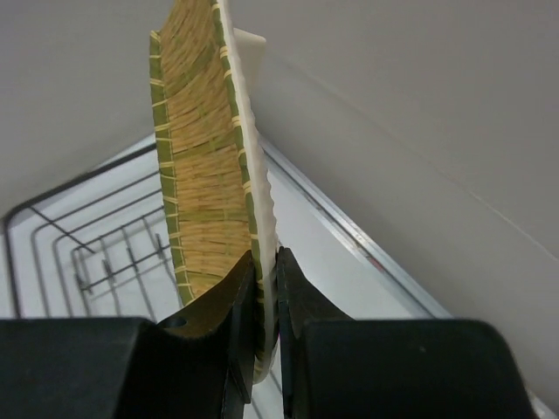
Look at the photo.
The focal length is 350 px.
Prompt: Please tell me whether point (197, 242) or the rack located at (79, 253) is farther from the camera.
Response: rack located at (79, 253)

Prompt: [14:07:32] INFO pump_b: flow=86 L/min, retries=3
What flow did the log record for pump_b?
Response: 86 L/min

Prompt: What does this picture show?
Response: A black gripper holds a tan woven item with green stitching and a pale edge, with a wire rack on a white surface behind it.

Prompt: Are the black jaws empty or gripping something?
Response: The jaws are gripping something.

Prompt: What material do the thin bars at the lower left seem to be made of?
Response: Metal

